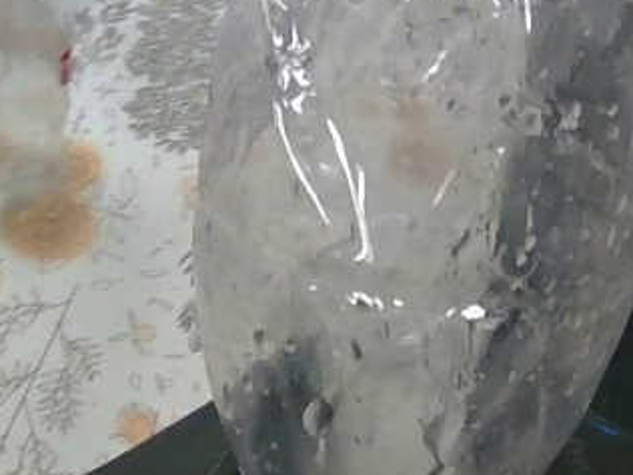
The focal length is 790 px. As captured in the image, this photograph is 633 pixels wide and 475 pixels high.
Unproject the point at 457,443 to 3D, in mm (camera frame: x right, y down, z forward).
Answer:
(13, 19, 70)

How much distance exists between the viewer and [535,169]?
68 mm

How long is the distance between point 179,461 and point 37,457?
0.284 metres

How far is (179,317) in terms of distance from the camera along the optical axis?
1.315ft

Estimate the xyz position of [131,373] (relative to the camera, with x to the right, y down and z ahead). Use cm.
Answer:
(-8.6, 6.4, 37.8)

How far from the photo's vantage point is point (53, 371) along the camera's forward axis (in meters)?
0.371

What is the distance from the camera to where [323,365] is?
0.229 ft

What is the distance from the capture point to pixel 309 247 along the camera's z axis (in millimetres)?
70

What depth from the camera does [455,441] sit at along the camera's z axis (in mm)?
70

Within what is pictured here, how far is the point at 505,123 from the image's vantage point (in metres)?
0.067

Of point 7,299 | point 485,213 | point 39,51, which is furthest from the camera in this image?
point 7,299

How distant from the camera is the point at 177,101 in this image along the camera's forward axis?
48.5cm

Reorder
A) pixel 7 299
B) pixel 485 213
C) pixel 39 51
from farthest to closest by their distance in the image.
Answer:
1. pixel 7 299
2. pixel 39 51
3. pixel 485 213

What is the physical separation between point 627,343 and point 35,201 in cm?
34.2

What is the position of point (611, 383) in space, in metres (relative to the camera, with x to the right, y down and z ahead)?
(0.170, 0.084, 0.434)

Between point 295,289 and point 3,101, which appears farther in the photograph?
point 3,101

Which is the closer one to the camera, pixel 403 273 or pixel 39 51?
pixel 403 273

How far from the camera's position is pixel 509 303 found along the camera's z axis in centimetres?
6.9

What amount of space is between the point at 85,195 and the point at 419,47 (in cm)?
38.5

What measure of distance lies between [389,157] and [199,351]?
1.102ft

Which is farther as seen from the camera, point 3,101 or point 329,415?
point 3,101

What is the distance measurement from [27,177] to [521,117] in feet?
1.187

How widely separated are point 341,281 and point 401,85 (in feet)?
0.058
